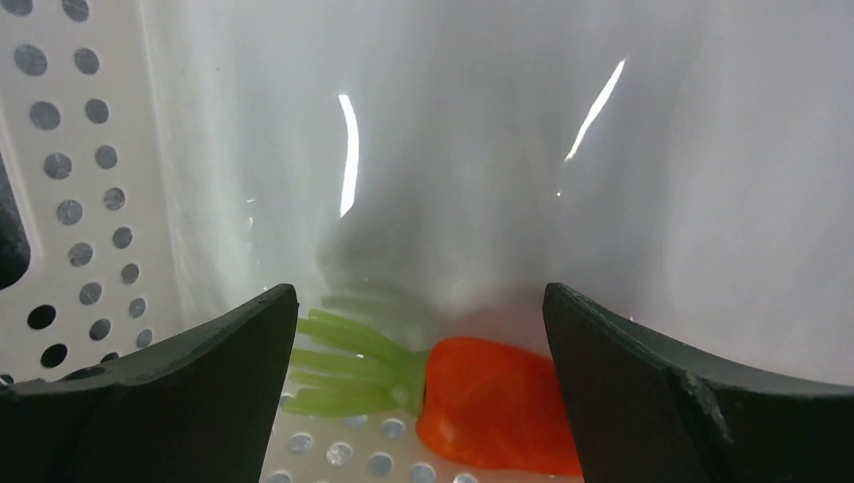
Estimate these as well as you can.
> Give me the depth of the carrot.
Approx. 5 in.
